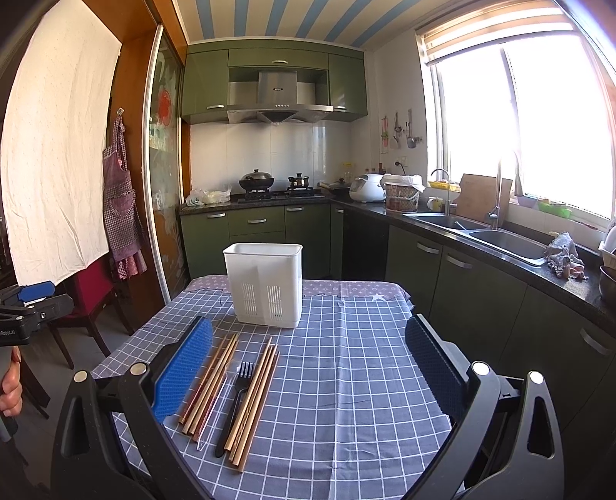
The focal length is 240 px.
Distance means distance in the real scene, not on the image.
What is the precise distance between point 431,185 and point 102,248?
7.098 feet

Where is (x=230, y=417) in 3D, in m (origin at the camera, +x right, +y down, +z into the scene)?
(-0.102, 0.223, 0.255)

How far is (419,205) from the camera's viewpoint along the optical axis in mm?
1385

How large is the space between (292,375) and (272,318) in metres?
0.141

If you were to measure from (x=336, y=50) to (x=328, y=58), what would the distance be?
140 millimetres

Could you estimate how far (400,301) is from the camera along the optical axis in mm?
538

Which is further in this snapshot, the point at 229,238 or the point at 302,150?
the point at 302,150

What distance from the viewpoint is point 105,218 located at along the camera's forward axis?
1.010 meters

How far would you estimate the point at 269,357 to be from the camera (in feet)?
1.231

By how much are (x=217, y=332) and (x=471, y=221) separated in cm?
131.2

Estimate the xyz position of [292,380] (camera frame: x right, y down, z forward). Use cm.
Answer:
(-2.0, 19.6, 32.9)

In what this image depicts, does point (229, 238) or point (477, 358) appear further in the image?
point (229, 238)

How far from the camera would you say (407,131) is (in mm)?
1638

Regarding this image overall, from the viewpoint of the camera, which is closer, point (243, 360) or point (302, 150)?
point (243, 360)

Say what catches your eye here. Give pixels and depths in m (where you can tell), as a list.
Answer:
- white slotted utensil holder (265, 285): 0.432 m
- dark red chair (91, 292)
- sink (501, 239): 0.858 m
- checked tablecloth (347, 369): 0.347 m
- black plastic fork (235, 400): 0.284 m

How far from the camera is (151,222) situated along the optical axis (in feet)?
3.847

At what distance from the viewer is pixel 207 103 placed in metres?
1.631

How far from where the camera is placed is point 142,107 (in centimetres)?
94.4
